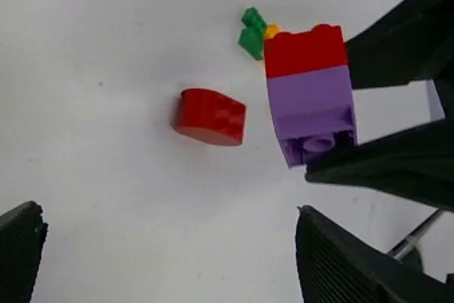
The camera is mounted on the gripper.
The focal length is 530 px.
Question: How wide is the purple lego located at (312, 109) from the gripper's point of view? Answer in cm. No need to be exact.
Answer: 3

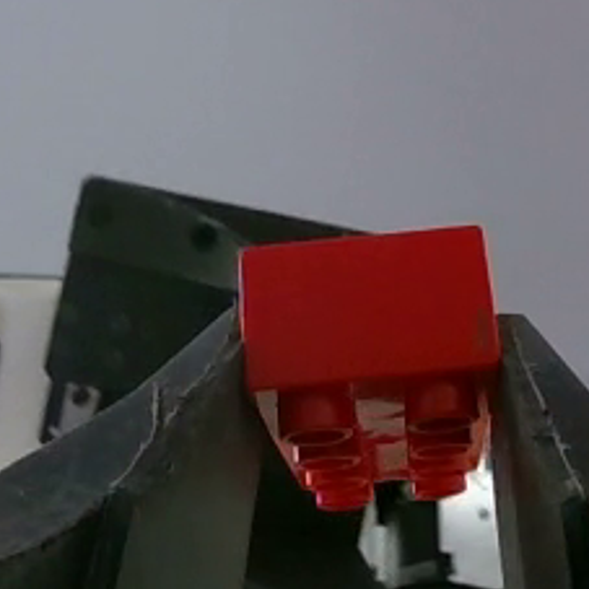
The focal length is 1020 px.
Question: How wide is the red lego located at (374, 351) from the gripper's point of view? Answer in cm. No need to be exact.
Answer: 3

